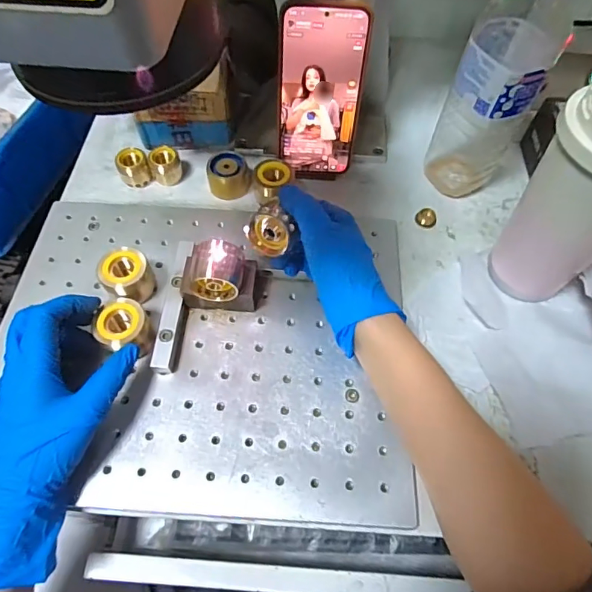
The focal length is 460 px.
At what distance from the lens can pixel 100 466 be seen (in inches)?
13.33

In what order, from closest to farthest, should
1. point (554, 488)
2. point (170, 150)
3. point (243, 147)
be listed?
point (554, 488)
point (170, 150)
point (243, 147)

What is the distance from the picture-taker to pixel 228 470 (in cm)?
33.9

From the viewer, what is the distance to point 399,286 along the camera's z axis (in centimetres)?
41.9

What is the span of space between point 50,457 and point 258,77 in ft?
1.323

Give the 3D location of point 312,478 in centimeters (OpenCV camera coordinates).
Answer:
(1.2, 13.0, 33.8)

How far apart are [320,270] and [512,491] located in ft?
0.604

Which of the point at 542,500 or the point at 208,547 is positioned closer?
the point at 542,500

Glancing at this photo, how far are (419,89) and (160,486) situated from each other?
20.38 inches

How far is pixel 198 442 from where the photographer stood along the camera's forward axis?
1.140ft

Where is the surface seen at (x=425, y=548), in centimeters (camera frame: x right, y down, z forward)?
(10.2, 19.7, 37.2)

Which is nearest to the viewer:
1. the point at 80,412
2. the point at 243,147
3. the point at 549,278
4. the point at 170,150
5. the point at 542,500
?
the point at 542,500

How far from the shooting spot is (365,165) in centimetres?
49.0

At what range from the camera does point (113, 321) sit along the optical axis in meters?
0.363

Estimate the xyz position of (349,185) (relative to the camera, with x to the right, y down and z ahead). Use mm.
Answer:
(56, -116, 472)

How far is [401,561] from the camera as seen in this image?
0.370m

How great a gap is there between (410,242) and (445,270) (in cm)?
4.4

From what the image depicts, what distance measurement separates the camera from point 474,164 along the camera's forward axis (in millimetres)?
485

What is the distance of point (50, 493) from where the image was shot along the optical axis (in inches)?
11.73

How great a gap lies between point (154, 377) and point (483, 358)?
270 millimetres

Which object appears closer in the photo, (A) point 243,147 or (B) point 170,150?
(B) point 170,150

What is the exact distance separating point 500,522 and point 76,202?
445 millimetres

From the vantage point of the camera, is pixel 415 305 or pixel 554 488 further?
pixel 415 305
